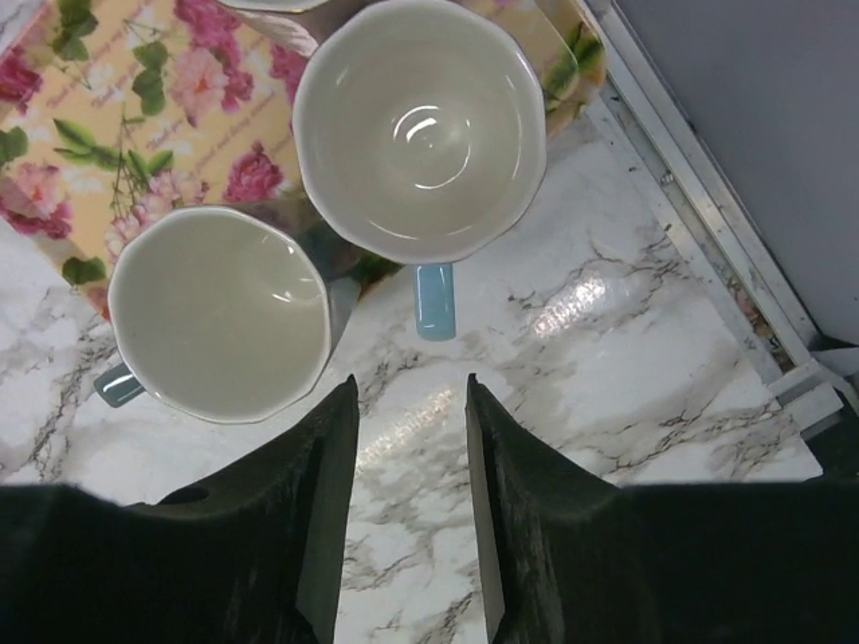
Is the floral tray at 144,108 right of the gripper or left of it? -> Should be left.
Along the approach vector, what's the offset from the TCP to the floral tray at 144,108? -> Estimated 19.0 cm.
